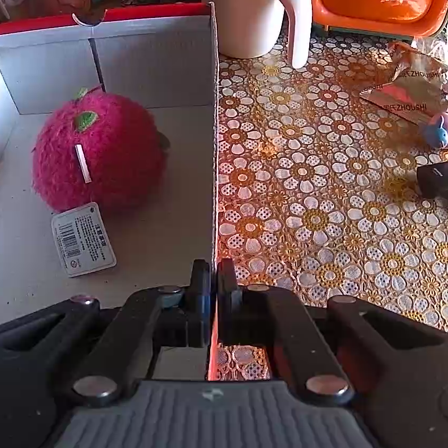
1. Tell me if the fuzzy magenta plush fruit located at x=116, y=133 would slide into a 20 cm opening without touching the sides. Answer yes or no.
Yes.
